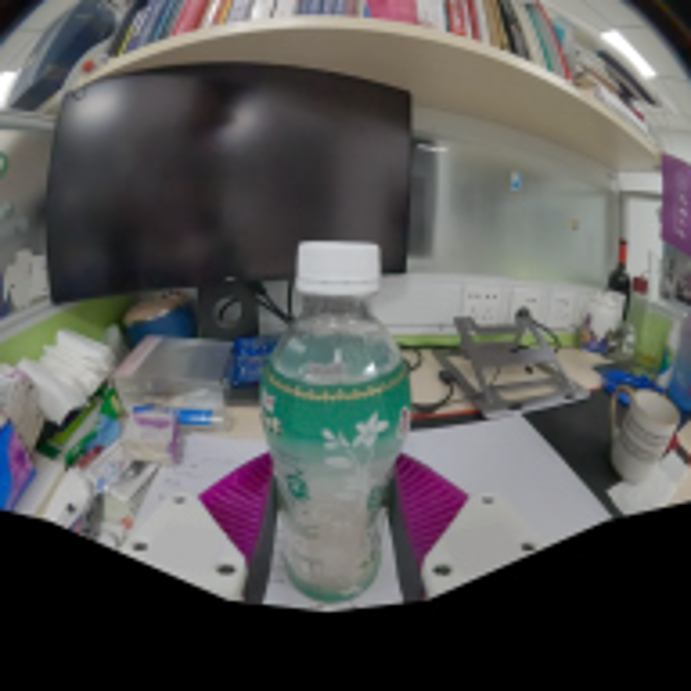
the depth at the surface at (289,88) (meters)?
It's about 0.315 m away.
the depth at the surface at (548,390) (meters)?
It's about 0.432 m away.
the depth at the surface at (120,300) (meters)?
It's about 0.457 m away.
